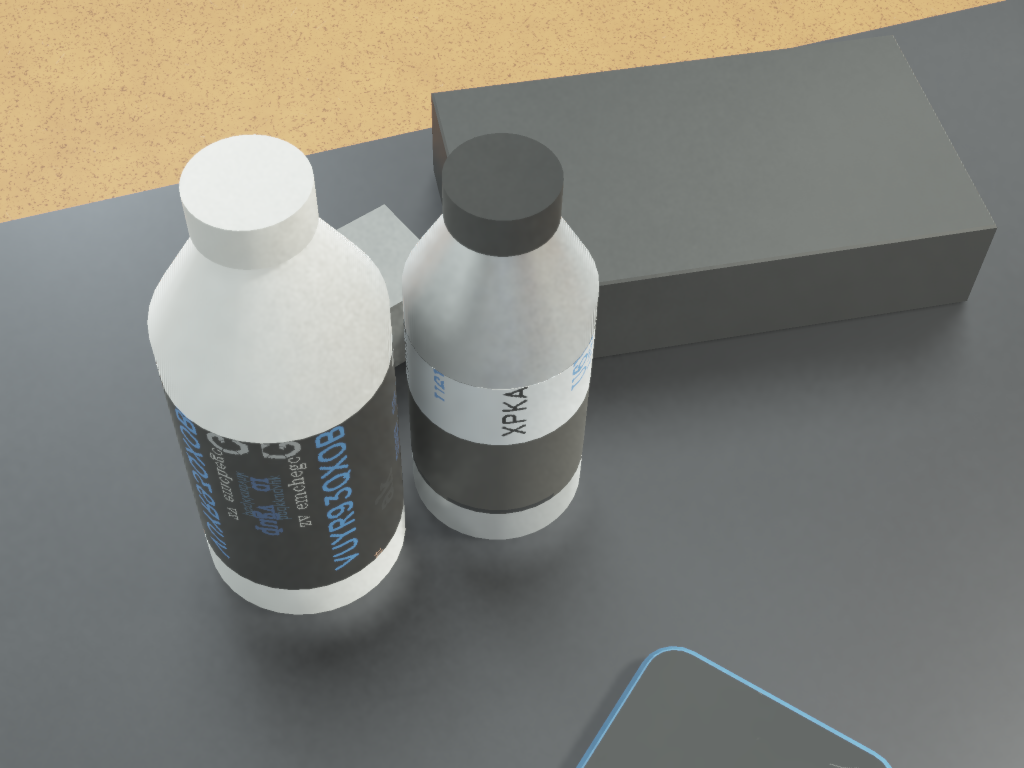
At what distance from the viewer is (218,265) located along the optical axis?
338mm

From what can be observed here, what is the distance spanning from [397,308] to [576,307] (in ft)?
0.329

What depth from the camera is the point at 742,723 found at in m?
0.408

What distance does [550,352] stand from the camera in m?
0.382

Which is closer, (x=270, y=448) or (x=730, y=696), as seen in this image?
(x=270, y=448)

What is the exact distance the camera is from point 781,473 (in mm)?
467

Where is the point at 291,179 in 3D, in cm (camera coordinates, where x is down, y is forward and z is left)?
(-4.6, 33.3, 5.0)

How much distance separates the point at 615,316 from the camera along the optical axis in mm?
476

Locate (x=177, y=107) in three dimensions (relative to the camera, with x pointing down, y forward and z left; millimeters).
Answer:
(-306, 1635, 370)

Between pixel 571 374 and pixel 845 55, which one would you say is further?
pixel 845 55

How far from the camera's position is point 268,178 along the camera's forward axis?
0.333m

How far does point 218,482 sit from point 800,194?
21.8 centimetres

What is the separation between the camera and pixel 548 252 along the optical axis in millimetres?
371

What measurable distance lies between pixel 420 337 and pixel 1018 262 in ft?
0.807

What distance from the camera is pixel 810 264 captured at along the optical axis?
1.561ft

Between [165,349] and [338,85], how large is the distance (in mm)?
1350

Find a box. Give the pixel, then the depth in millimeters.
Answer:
(746, 188), 488 millimeters

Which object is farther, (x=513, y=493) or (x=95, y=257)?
(x=95, y=257)
